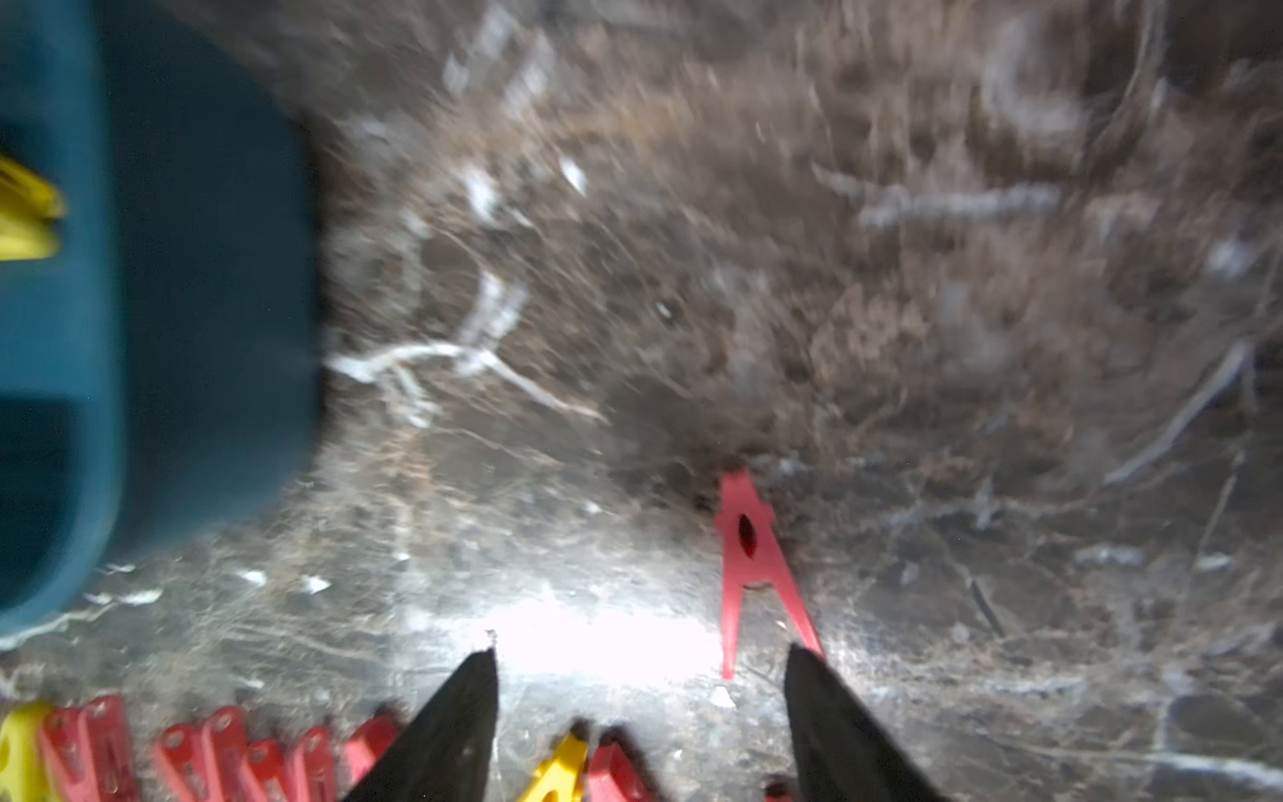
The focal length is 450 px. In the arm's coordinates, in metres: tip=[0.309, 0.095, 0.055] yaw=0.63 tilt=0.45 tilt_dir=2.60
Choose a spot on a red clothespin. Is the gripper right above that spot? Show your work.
Red clothespin: pixel (750, 547)
Spot straight below the gripper: (666, 576)
Error right in the image ≈ 0.025 m
Error up in the image ≈ 0.014 m
Image right, in the arm's axes = (cos(yaw), sin(yaw)) = (cos(0.63), sin(0.63)) = (0.808, 0.589)
Image up, in the arm's axes = (-sin(yaw), cos(yaw)) = (-0.589, 0.808)
Move = error right × image right + error up × image up = 0.025 × (0.808, 0.589) + 0.014 × (-0.589, 0.808) = (0.012, 0.026) m
Target = tip + move = (0.309, 0.095) + (0.012, 0.026) = (0.321, 0.121) m
Distance to move = √(0.012² + 0.026²) = 0.029 m
Lined up (within 0.02 m)? 0.029 ≥ 0.02, so no
